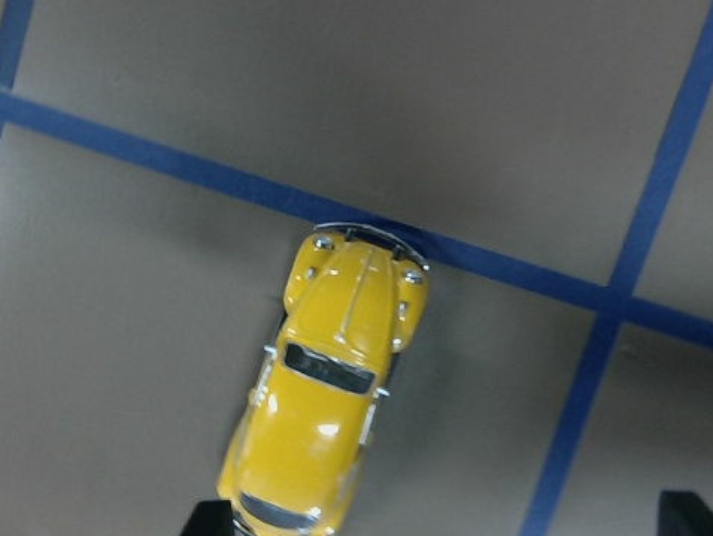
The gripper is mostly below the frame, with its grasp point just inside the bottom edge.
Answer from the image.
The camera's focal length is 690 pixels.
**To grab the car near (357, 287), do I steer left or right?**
left

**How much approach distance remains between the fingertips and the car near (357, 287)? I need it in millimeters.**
60 millimeters

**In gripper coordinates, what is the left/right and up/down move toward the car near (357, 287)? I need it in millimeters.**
left: 21 millimeters, up: 46 millimeters

